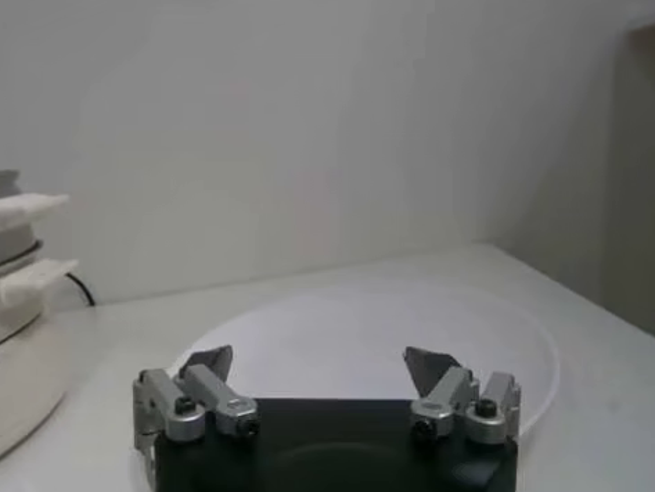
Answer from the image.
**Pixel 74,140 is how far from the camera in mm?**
648 millimetres

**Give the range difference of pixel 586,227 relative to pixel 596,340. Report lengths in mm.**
334 millimetres

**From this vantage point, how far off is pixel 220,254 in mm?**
699 millimetres

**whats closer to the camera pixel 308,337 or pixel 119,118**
Pixel 308,337

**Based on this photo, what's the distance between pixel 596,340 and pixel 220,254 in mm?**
500 millimetres

